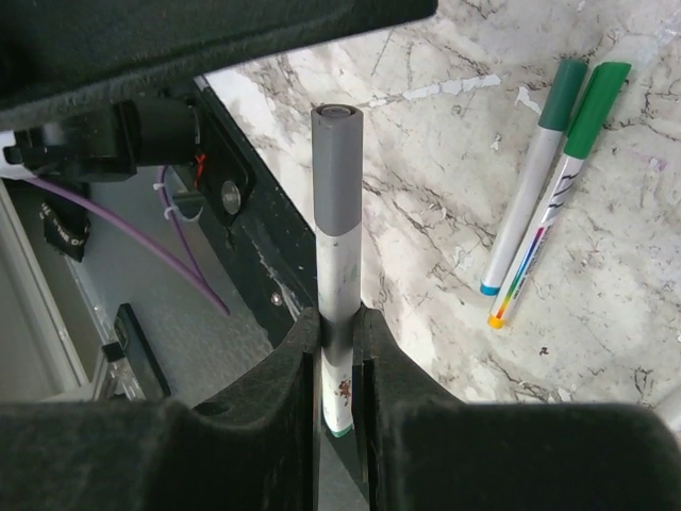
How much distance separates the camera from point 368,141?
0.988 feet

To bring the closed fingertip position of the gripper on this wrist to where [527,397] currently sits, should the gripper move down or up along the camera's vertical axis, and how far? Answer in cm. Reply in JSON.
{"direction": "down", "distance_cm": 6.1}

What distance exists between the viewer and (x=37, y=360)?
197.3 centimetres

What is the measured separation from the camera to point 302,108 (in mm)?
342

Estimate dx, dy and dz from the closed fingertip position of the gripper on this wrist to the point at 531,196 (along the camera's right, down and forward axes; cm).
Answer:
(9.2, -4.8, 7.2)

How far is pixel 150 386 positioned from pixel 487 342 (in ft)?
1.836

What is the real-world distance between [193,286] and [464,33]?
0.401m

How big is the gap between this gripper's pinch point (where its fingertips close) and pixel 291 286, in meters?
0.249

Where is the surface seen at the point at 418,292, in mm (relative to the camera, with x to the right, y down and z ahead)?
(51, 24, 296)

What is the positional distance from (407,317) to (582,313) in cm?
11.4

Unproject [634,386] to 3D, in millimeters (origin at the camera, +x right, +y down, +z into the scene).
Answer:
(141, 63, 211)

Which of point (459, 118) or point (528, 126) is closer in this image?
point (528, 126)

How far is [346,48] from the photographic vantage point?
0.300 m

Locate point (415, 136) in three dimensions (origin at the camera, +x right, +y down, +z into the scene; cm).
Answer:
(4.5, -7.1, 27.4)

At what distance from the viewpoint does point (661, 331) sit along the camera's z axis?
0.650ft

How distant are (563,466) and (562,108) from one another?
20.8cm

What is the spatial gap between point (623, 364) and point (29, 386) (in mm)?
2199

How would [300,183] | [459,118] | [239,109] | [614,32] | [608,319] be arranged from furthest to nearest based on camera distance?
[239,109], [300,183], [459,118], [608,319], [614,32]

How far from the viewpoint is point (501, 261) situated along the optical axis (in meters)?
0.238

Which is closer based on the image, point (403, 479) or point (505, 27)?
point (403, 479)

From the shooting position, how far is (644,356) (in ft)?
0.673

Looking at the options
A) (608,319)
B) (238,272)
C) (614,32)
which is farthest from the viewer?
(238,272)

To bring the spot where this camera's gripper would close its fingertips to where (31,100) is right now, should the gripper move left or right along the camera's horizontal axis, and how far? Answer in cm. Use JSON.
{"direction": "left", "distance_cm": 5.0}

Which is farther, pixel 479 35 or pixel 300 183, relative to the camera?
pixel 300 183

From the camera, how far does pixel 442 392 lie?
8.0cm

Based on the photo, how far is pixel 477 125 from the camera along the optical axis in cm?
24.4

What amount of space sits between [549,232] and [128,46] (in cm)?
20.3
